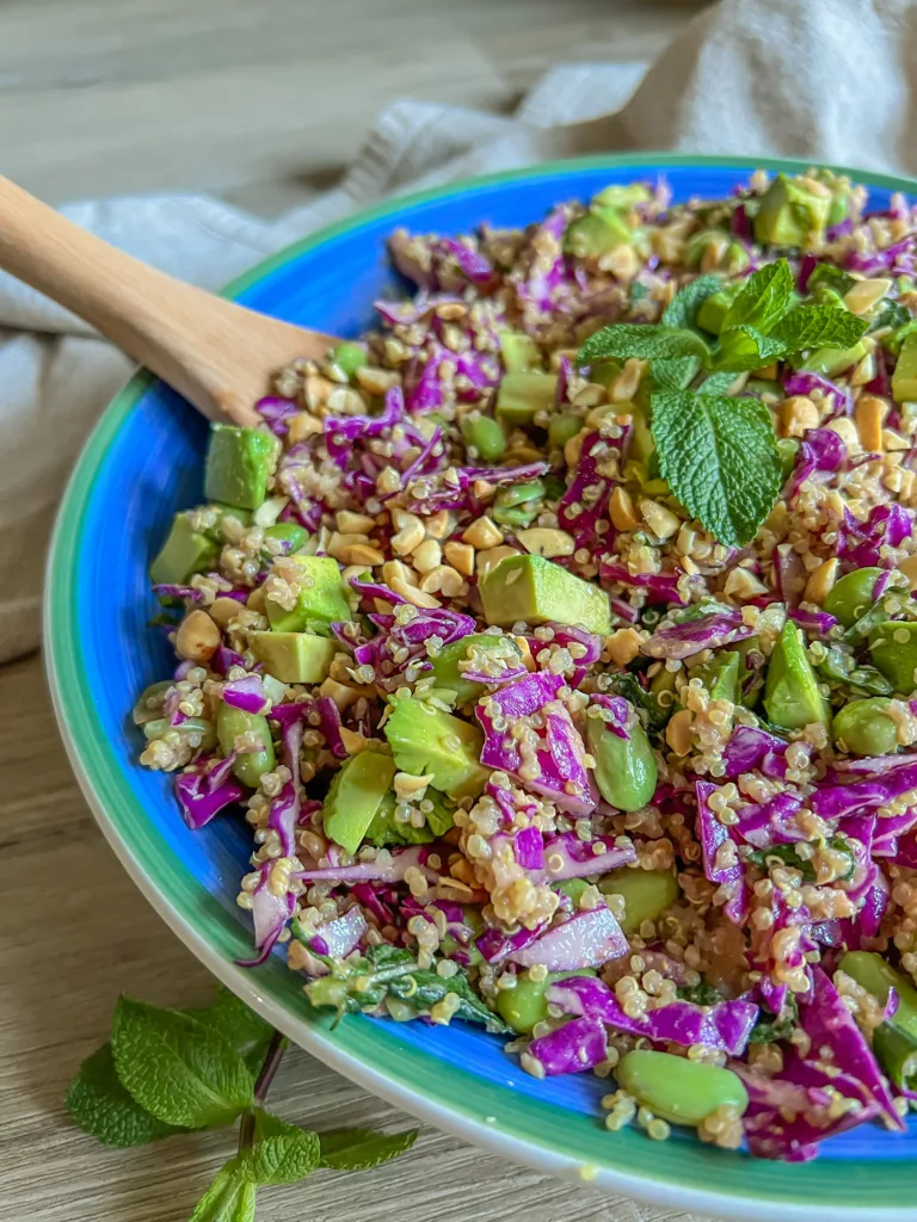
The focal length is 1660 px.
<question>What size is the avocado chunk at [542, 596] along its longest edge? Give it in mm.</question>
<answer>roughly 18 mm</answer>
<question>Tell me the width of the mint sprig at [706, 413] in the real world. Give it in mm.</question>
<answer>roughly 40 mm</answer>
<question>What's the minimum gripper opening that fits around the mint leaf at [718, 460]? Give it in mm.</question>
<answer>roughly 17 mm</answer>
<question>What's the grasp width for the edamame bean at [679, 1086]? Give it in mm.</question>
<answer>roughly 8 mm</answer>
